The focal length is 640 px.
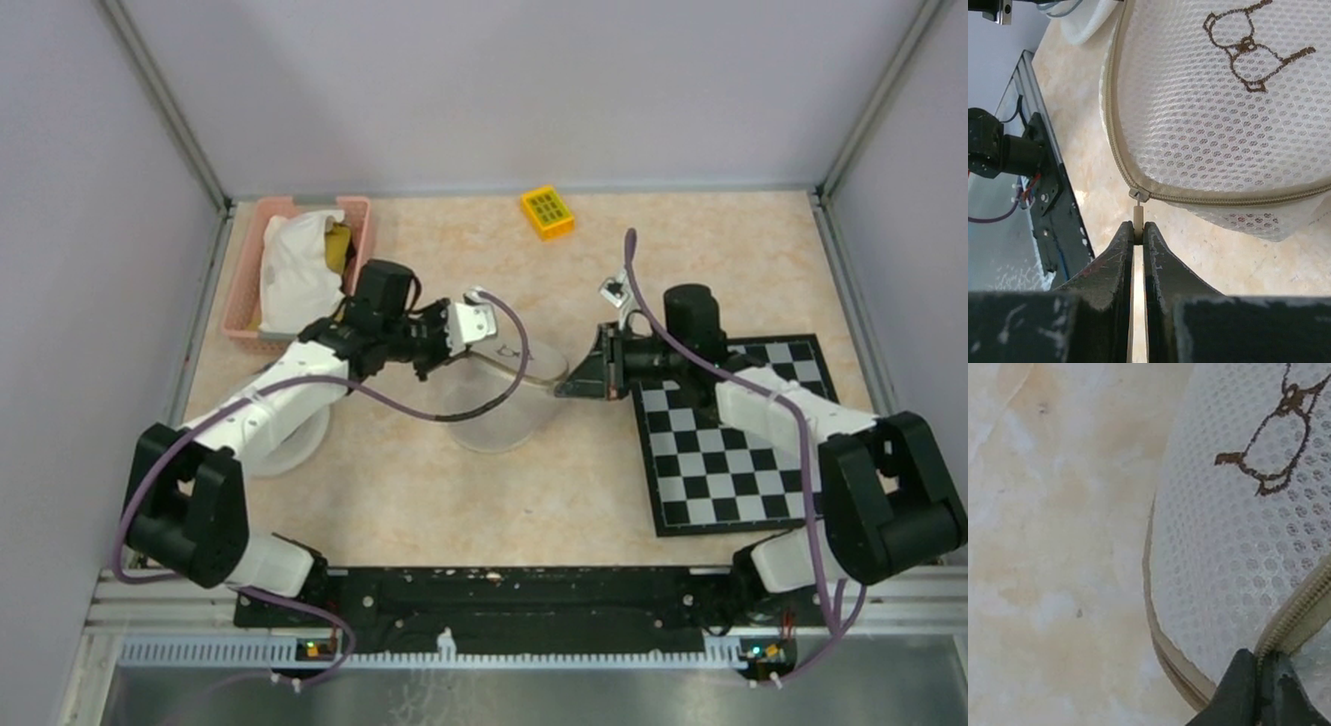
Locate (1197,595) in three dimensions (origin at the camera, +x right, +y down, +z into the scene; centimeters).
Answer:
(1.3, 1.4, 17.0)

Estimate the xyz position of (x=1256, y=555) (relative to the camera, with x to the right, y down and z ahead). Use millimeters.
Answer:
(27, 3, 157)

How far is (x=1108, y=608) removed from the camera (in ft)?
1.00

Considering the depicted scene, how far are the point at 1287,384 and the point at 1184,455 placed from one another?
38 mm

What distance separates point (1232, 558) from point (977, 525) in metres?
0.20

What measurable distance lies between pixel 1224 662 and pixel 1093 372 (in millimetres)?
200

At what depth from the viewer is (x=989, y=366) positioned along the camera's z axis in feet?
1.13

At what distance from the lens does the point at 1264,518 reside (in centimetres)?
15.9

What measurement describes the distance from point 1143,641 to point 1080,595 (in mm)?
39

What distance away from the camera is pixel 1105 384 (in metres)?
0.32

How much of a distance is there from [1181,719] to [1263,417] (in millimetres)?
160

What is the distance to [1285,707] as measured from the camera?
104mm

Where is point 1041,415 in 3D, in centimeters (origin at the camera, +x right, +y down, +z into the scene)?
(-5.0, -6.1, 32.8)

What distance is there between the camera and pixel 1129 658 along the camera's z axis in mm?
298

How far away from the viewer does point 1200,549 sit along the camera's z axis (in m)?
0.17

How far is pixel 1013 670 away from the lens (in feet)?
1.06

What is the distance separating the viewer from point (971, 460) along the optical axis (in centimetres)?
34.4

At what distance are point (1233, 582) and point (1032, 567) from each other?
0.18 metres
